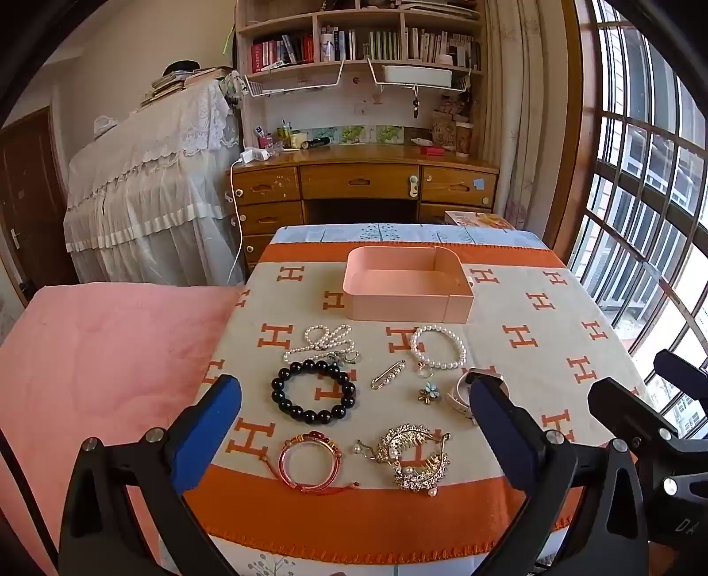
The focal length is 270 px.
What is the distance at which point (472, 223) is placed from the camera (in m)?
0.852

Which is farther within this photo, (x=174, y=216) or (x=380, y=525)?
(x=174, y=216)

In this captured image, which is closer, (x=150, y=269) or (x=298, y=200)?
(x=298, y=200)

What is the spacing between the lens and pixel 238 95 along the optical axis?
93.3cm

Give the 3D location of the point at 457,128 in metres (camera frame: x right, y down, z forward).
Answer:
(0.490, -0.800, 1.013)

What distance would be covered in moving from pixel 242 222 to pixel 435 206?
2.874 ft

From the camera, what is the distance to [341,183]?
104.1 centimetres

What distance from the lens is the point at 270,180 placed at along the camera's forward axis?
3.407ft

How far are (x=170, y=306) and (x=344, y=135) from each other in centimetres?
129.0

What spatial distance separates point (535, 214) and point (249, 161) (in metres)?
1.280

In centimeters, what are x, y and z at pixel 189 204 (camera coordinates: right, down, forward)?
(-73.2, -43.1, 101.1)

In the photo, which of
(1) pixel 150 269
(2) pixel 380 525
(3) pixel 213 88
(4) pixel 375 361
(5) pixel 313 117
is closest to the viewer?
(2) pixel 380 525

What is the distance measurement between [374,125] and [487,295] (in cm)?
133.5

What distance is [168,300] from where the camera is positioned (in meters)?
0.640

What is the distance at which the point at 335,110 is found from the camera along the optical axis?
126.1cm

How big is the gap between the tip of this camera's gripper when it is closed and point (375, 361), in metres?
0.199

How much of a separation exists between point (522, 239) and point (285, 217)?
957 millimetres

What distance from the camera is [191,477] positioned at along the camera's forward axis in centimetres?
6.1

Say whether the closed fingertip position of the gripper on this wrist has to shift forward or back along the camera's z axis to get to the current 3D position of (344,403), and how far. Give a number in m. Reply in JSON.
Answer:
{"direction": "forward", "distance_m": 0.141}

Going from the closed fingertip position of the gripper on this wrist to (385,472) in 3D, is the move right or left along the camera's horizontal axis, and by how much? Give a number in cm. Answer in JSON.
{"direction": "right", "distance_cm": 3.1}

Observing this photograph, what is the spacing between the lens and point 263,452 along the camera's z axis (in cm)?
23.6

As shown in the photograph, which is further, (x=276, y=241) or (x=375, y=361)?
(x=276, y=241)

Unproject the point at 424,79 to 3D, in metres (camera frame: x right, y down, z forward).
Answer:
(0.317, -0.975, 0.878)

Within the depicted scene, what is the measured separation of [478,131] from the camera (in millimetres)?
1049

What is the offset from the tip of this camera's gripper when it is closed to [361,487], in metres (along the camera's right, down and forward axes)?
(0.009, 0.137, 0.079)

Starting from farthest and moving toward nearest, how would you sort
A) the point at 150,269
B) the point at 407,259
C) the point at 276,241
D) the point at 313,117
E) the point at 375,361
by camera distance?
the point at 313,117 → the point at 150,269 → the point at 276,241 → the point at 407,259 → the point at 375,361

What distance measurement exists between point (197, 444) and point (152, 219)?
4.717 feet
